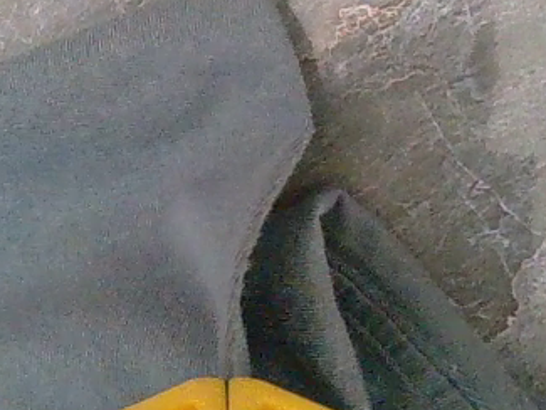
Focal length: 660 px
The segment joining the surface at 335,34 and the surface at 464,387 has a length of 7 cm.
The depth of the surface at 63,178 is 15 cm.
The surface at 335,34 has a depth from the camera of 13 cm.
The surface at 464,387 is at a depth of 13 cm.
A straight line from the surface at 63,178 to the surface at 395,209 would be 8 cm long.
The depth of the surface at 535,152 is 13 cm.
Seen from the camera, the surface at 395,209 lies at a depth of 14 cm.
